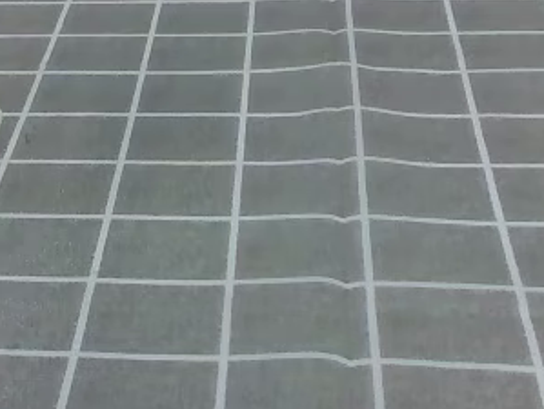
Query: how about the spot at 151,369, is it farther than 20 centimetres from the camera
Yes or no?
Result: yes
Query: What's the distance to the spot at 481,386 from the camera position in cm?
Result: 33.7 centimetres
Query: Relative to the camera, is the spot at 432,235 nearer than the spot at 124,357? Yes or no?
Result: no
